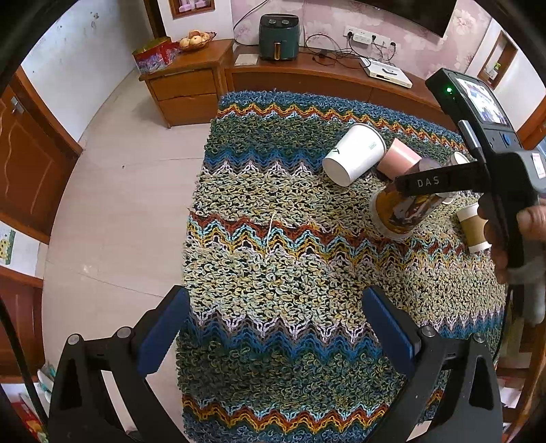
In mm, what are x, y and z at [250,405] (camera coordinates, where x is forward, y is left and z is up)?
(200, 31, -233)

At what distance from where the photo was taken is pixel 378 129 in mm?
348

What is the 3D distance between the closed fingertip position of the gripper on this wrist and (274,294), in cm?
13.0

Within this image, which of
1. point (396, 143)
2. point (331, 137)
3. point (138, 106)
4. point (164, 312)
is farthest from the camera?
point (138, 106)

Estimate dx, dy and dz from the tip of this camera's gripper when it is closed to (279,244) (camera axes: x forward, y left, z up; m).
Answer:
(0.140, -0.007, 0.013)

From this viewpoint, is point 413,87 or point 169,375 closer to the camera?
point 169,375

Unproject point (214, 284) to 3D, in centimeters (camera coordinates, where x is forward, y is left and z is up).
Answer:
(25.5, 7.6, -7.3)

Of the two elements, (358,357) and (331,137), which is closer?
(358,357)

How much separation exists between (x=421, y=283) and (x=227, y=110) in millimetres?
454

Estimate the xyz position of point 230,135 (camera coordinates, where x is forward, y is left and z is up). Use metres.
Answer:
(0.332, 0.074, 0.160)

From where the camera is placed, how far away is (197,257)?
262 mm

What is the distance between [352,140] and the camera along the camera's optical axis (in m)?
0.260

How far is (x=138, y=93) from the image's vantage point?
4.571 feet

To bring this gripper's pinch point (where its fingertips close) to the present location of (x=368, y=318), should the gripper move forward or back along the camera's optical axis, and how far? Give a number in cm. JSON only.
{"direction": "back", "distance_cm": 3.3}

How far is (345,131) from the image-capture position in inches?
13.40

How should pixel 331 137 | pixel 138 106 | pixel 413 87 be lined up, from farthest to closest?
pixel 138 106 > pixel 413 87 > pixel 331 137

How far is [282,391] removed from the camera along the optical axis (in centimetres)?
20.8

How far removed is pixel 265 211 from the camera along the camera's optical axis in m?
0.286

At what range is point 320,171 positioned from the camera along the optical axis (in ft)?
1.019

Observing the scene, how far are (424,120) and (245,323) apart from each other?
58.1 centimetres

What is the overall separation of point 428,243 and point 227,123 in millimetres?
400

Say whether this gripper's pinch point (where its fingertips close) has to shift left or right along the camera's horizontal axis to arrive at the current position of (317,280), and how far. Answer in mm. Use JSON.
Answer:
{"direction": "right", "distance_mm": 55}

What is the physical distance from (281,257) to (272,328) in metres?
0.091

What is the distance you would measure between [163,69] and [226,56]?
1.140 feet

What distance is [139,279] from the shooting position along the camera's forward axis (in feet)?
2.868

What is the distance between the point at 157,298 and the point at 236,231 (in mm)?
838

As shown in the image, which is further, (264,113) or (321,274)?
(264,113)
